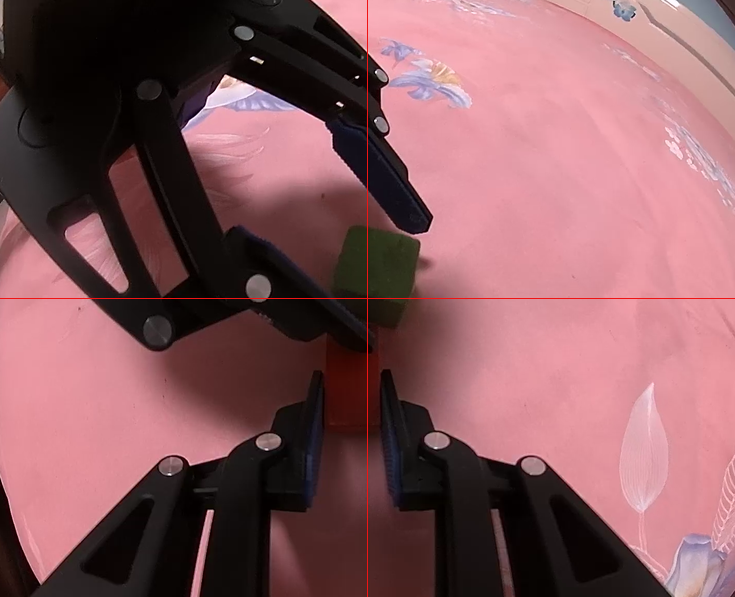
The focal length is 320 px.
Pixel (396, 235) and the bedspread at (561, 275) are 9.1cm apart.
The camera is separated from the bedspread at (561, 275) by 13.9cm.
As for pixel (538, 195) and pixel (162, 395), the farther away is pixel (538, 195).
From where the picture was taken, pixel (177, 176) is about 6.1cm away.
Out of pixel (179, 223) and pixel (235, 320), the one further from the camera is pixel (235, 320).
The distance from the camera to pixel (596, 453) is 9.9cm.
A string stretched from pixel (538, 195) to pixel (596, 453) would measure 14.2cm.
